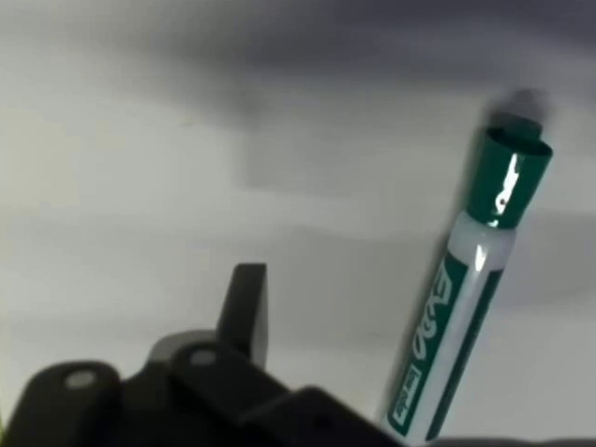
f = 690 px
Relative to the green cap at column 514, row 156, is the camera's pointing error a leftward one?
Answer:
yes
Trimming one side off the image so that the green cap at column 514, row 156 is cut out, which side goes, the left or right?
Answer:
right
